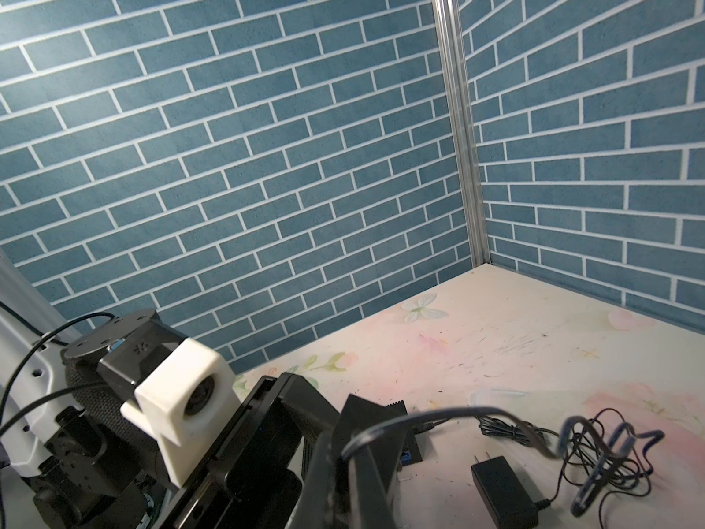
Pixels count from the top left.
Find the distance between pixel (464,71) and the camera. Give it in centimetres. roughly 65.9 cm
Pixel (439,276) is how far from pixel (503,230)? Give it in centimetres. roughly 17.9 cm
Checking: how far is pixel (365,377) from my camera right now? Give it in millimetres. roughly 501 mm
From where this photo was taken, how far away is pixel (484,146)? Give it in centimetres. roughly 68.3 cm
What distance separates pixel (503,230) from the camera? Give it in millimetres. roughly 716 mm
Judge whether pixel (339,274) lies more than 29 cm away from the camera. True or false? true
